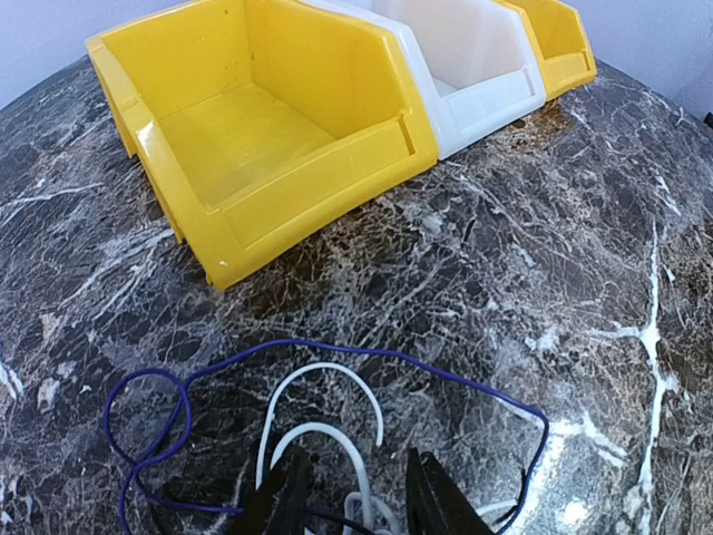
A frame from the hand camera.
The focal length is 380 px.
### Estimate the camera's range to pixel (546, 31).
10.7 inches

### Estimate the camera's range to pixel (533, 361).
5.8 inches

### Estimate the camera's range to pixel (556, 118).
10.3 inches

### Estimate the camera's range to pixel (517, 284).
6.6 inches

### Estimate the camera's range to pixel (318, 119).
8.8 inches

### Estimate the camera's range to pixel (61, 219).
7.3 inches

